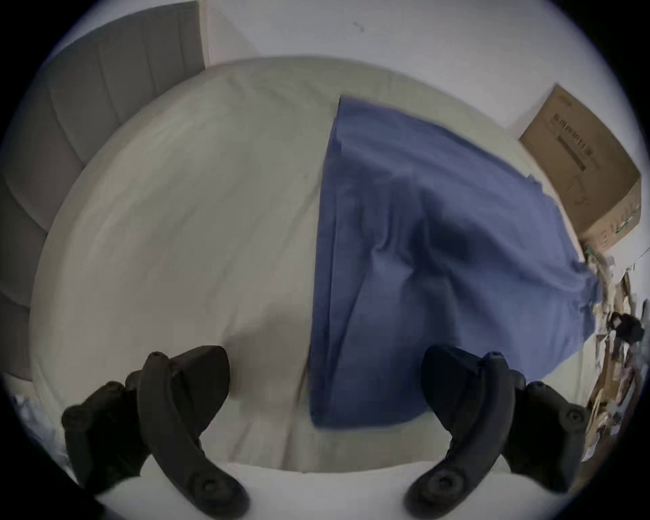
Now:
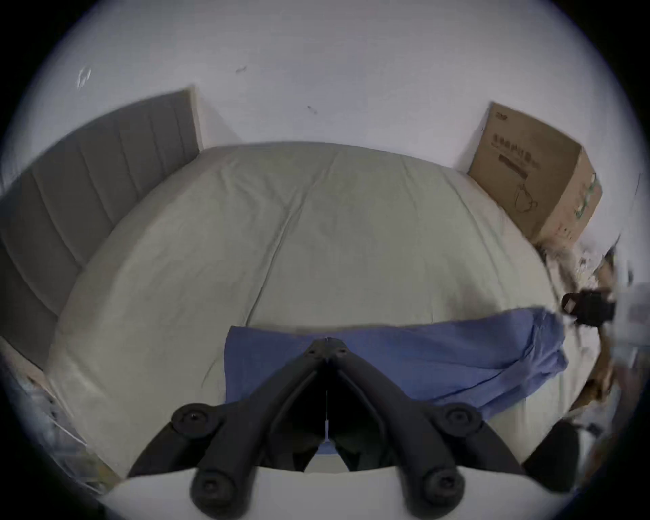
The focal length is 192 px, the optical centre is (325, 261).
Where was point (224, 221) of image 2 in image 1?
[239, 126]
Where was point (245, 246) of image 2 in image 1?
[284, 166]
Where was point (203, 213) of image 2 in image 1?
[203, 119]
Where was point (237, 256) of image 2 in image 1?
[267, 186]
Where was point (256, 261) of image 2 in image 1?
[313, 199]
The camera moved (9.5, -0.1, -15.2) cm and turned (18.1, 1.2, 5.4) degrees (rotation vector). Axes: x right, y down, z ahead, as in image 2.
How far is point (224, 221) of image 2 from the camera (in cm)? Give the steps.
Match in image 1: (239, 126)
Lens distortion: too large to triangulate
Depth ≈ 35.8 cm
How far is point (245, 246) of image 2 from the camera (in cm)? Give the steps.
Match in image 1: (284, 166)
Lens distortion: too large to triangulate
Depth ≈ 31.6 cm
